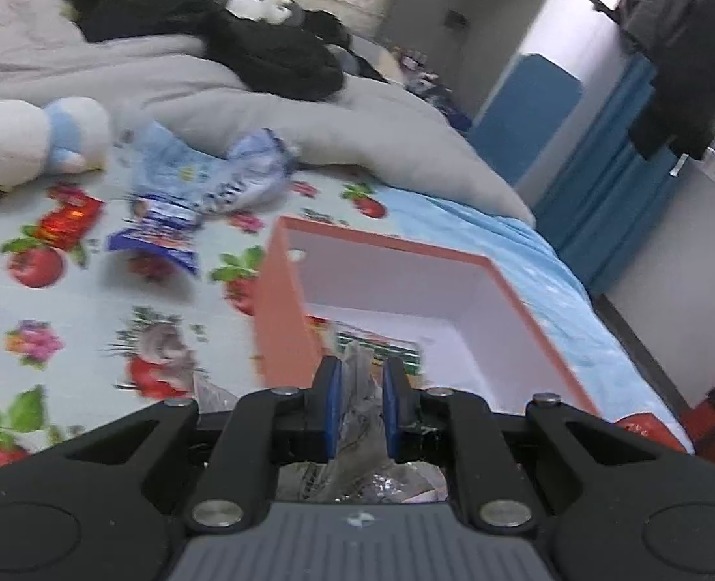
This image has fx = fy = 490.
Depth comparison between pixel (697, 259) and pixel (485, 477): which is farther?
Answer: pixel (697, 259)
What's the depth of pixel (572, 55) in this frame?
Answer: approx. 1939 millimeters
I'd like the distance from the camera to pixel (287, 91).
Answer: approx. 913 millimeters
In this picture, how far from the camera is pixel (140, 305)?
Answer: approx. 494 millimeters
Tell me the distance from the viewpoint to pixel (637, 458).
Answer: approx. 75 millimeters
